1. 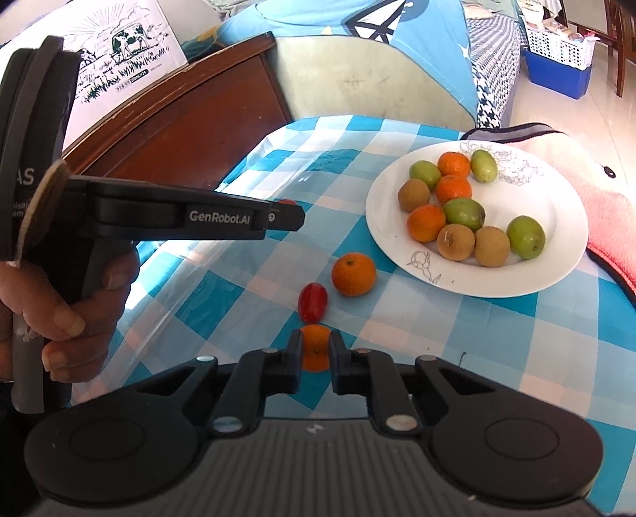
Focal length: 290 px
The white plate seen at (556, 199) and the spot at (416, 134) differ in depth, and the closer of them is the white plate seen at (556, 199).
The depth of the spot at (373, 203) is 25.9 cm.
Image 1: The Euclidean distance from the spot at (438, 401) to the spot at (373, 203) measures 21.4 cm.
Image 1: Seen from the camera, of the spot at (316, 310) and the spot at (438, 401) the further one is the spot at (316, 310).
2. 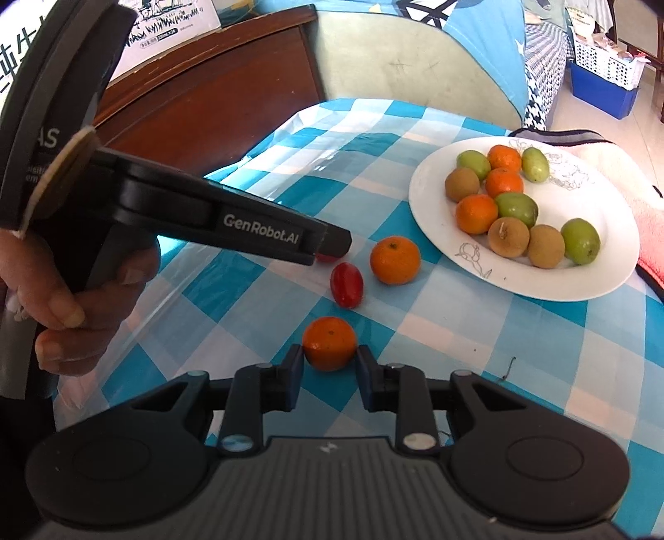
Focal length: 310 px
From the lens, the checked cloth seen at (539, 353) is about 14.3 cm away.
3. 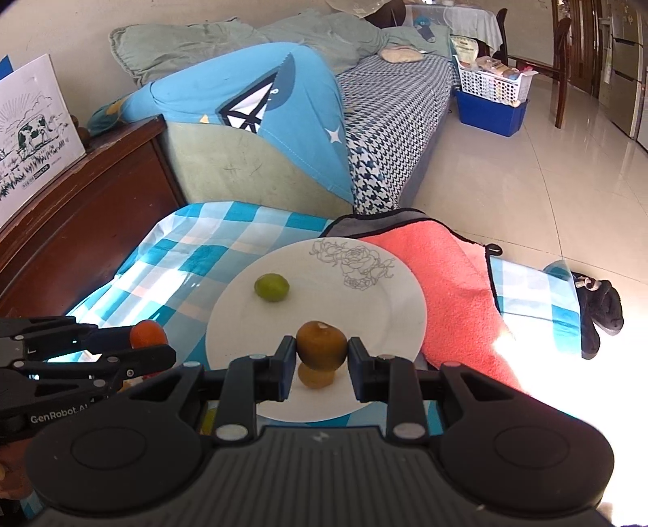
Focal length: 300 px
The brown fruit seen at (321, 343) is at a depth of 13.3 cm.
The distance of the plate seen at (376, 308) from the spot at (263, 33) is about 108.6 cm.
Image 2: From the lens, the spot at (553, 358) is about 13.9 cm away.
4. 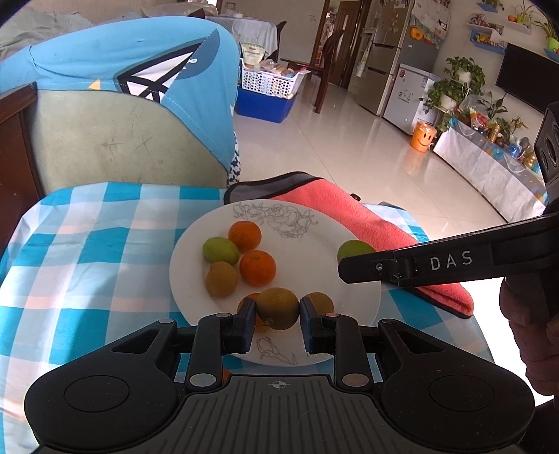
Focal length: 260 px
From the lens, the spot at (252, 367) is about 18.1 cm away.
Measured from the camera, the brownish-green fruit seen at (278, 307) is 14.0 cm away.
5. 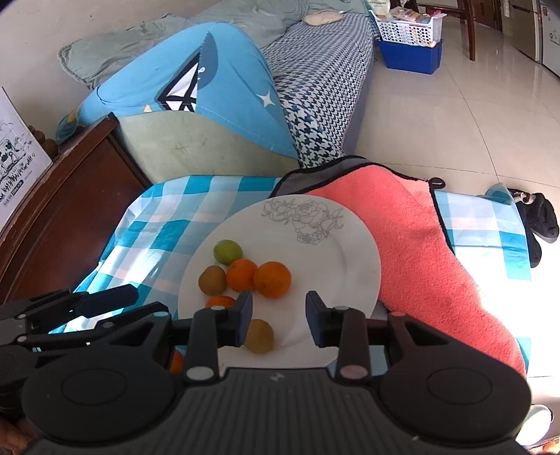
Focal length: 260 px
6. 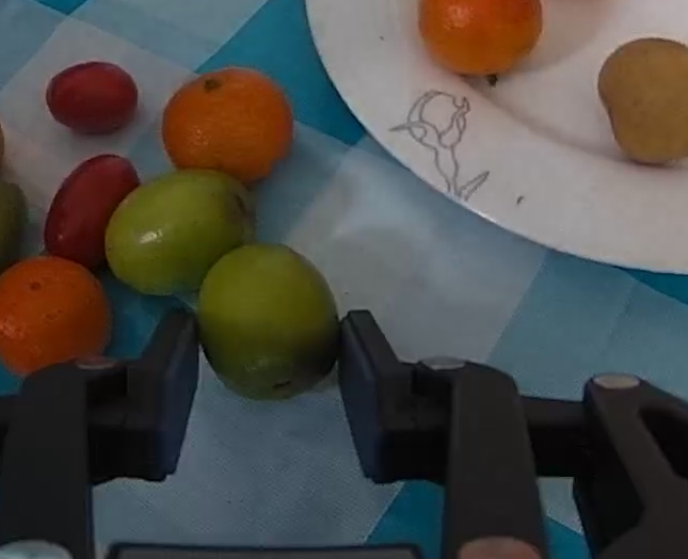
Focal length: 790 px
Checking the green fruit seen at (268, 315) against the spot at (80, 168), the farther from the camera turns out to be the spot at (80, 168).
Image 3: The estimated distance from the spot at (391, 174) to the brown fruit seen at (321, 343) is 47.7 cm.
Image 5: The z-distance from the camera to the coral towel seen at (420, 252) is 18.7 cm.
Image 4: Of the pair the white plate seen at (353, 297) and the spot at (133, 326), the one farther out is the white plate seen at (353, 297).
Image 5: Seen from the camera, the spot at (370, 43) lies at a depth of 106.6 cm.
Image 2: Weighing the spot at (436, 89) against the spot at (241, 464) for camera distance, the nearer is the spot at (241, 464).
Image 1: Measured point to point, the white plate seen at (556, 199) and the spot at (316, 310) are 23.3 cm apart.
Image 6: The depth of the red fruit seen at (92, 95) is 20.6 cm.
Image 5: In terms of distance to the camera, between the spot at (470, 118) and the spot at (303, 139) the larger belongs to the spot at (470, 118).
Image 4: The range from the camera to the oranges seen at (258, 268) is 22.6 cm.
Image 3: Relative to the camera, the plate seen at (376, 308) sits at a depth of 27.0 cm.
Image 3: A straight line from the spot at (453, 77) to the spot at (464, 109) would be 19.5 cm long.
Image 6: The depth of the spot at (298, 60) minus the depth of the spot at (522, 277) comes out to 4.1 cm.
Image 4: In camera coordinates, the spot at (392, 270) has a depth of 13.7 cm.
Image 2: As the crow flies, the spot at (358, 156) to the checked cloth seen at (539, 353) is 26.0 cm.
